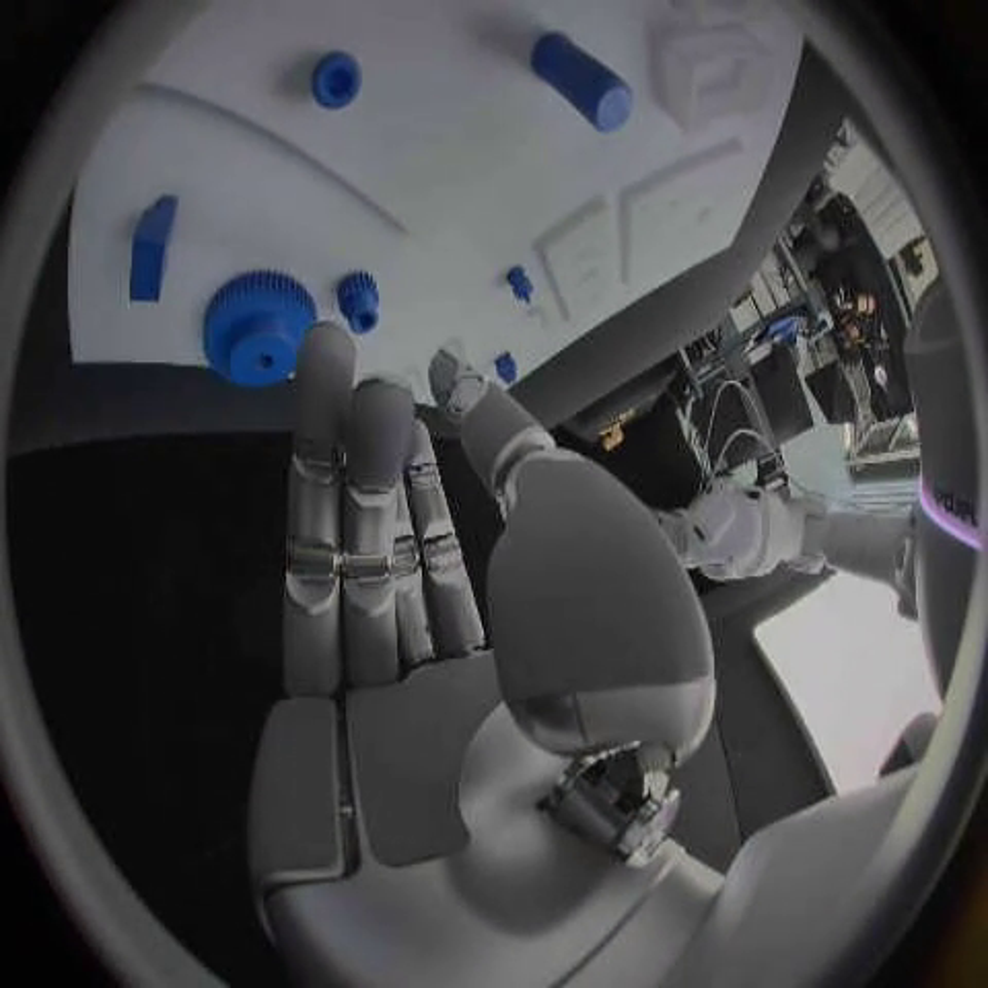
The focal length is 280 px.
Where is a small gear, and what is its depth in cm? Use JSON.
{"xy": [361, 299], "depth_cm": 11.8}
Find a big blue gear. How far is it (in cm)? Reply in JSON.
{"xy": [262, 328], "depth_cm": 9.3}
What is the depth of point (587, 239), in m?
0.163
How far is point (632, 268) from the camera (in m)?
0.211
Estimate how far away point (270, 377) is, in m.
0.117
